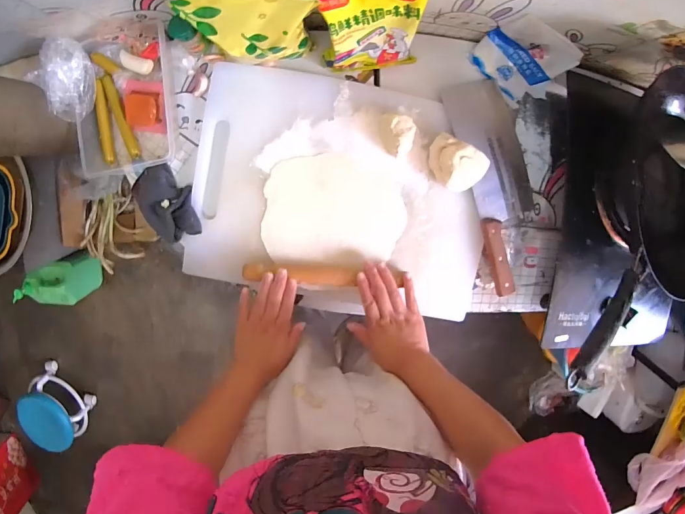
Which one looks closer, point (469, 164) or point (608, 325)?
point (608, 325)

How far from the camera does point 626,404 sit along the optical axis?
1.121 metres

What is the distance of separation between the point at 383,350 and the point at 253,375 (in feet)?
0.580

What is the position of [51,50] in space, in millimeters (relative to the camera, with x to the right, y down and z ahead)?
(-381, -287, 388)

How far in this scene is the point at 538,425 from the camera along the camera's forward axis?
1492mm

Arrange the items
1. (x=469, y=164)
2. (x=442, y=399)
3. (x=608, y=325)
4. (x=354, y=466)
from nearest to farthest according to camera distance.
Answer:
(x=354, y=466)
(x=608, y=325)
(x=442, y=399)
(x=469, y=164)

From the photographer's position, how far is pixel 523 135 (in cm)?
58.2

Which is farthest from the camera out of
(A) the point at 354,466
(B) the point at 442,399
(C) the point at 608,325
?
(B) the point at 442,399

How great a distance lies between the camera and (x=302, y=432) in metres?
0.391

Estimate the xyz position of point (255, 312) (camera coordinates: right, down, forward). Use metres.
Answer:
(-0.120, 0.076, 0.546)

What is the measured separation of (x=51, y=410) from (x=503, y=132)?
152.7 cm

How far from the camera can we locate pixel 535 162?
23.24 inches

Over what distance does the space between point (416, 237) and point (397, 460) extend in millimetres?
344

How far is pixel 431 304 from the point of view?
0.607 meters

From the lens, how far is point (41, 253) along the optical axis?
92.4cm

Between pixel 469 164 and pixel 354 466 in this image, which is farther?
pixel 469 164

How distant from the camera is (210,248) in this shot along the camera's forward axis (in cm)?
55.5

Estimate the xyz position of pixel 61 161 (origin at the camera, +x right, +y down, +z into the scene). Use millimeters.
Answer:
(-779, -279, 914)

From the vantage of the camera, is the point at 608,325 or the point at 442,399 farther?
the point at 442,399

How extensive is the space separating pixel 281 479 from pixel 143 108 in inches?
19.65

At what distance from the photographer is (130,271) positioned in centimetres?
122.2

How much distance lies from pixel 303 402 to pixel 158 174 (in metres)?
0.373

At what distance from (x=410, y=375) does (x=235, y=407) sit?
0.227 meters
